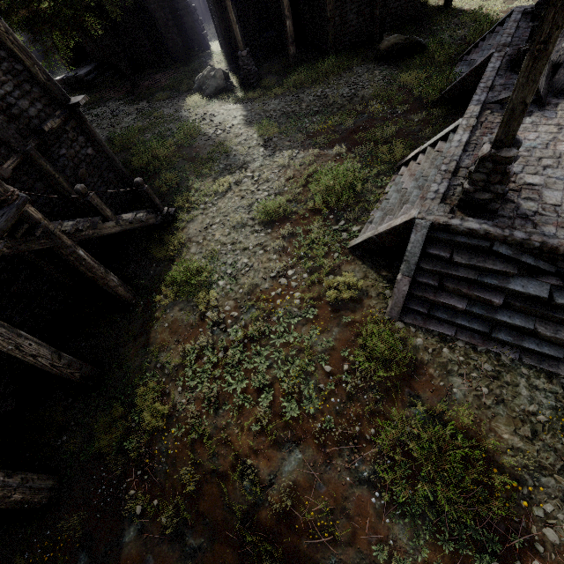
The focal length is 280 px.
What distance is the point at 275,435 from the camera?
5652 mm

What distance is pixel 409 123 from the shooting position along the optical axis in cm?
1069

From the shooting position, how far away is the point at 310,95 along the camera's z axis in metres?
14.2

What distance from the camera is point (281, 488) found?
16.9 feet

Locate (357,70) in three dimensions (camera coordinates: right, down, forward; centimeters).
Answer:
(389, -1094, 1455)

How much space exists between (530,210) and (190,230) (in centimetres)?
932

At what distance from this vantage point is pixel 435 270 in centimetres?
594

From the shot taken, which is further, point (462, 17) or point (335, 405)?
point (462, 17)

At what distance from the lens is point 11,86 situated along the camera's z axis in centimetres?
771

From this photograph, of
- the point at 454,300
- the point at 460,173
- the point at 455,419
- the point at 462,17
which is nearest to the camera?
the point at 455,419

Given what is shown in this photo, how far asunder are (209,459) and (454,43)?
750 inches

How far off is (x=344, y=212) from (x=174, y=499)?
27.3 ft

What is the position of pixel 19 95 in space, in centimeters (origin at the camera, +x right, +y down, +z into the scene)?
(-734, -522, 790)

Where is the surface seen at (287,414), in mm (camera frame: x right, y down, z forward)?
(117, 2715, 5773)

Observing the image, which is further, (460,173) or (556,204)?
(460,173)

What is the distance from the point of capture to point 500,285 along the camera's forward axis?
17.7 feet

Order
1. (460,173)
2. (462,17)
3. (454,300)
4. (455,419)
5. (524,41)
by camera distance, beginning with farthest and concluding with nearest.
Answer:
(462,17) → (524,41) → (460,173) → (454,300) → (455,419)

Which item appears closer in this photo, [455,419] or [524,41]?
[455,419]

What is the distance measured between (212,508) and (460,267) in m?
6.78

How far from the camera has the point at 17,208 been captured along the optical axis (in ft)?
18.9

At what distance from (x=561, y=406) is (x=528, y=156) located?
5234mm

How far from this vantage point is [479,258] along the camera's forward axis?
18.4ft

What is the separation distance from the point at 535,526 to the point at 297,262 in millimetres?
6620
